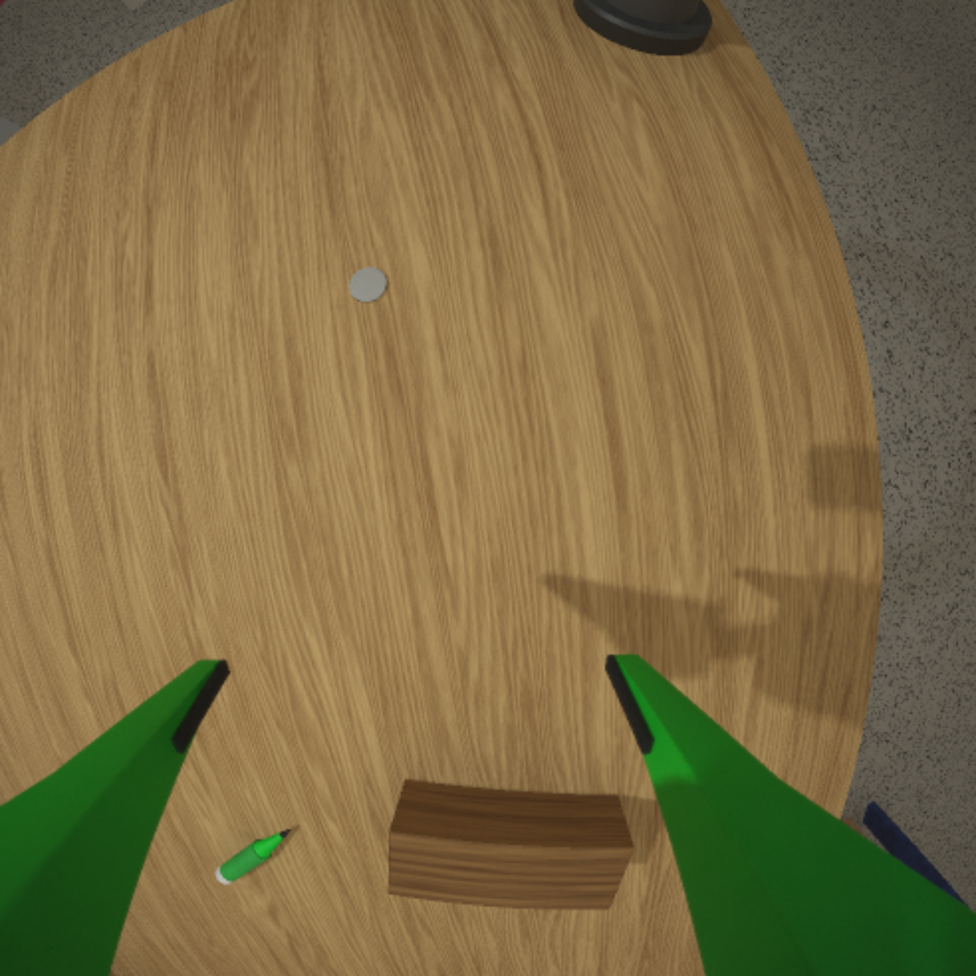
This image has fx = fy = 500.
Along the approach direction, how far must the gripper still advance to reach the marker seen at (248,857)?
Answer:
Approximately 8.5 cm.
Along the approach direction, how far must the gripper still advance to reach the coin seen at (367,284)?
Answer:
Approximately 16.4 cm.
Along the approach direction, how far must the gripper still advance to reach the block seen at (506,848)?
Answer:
Approximately 5.1 cm.
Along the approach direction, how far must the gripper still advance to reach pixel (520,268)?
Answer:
Approximately 16.0 cm.
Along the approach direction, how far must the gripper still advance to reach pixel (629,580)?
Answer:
Approximately 12.2 cm.
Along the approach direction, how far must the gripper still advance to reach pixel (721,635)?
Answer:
Approximately 11.0 cm.
